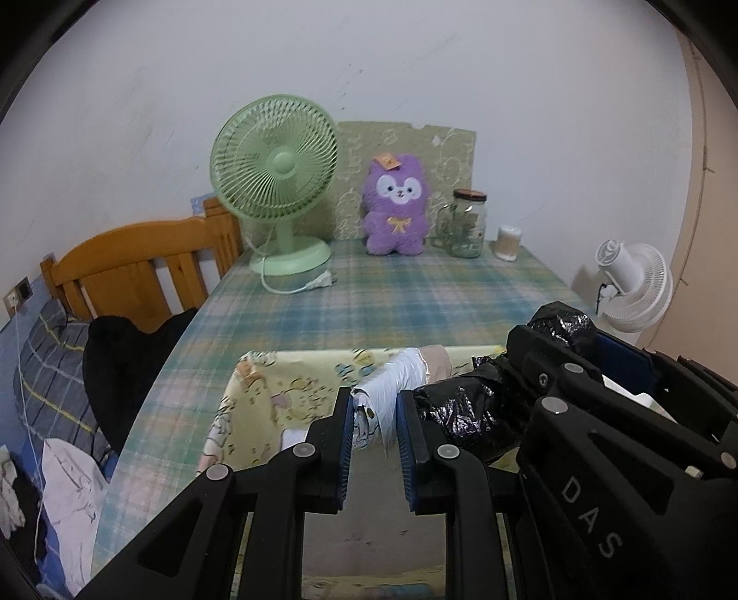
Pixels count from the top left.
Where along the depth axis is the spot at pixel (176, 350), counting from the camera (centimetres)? about 33.2 centimetres
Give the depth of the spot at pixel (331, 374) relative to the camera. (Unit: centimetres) about 19.9 centimetres
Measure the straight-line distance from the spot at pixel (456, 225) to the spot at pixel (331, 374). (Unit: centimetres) about 46.6 centimetres
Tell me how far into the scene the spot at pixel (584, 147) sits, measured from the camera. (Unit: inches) about 19.9 inches
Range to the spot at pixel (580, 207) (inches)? about 24.1 inches
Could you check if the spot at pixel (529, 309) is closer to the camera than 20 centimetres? nope
